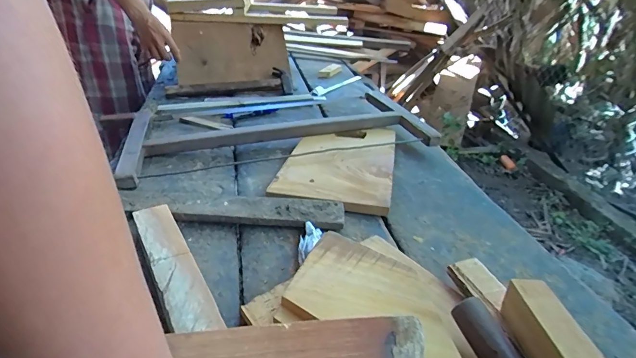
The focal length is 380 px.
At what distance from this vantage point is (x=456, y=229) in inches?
22.79

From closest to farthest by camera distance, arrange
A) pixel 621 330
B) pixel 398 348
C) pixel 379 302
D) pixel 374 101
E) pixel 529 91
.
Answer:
pixel 398 348 → pixel 379 302 → pixel 621 330 → pixel 374 101 → pixel 529 91

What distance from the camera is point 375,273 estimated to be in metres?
0.420

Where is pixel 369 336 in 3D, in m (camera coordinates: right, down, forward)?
(0.043, 0.131, 0.319)

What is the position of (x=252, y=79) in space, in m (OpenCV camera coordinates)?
(-0.187, -0.281, 1.076)

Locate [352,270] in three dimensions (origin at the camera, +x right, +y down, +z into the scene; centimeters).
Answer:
(3.8, 10.2, 42.4)

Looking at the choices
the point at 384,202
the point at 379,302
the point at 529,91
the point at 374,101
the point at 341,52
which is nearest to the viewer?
the point at 379,302

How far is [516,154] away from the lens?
2.276 metres

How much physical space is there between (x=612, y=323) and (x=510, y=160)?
1999 mm

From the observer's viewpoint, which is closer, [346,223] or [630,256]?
[346,223]

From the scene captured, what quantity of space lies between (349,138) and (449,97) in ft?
6.520

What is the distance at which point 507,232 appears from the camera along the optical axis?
1.865 feet

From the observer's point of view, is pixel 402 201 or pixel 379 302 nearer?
pixel 379 302

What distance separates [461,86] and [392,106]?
5.858 ft

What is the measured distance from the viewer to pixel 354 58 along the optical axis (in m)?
1.486

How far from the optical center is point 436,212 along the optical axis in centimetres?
61.4

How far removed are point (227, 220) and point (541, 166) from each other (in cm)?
212.5

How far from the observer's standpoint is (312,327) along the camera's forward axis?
0.324 m

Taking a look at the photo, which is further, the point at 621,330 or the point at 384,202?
the point at 384,202

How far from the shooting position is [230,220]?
0.545 meters

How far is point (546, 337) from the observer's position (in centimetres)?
31.4

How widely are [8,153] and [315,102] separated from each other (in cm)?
94.4

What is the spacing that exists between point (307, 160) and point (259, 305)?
0.344m
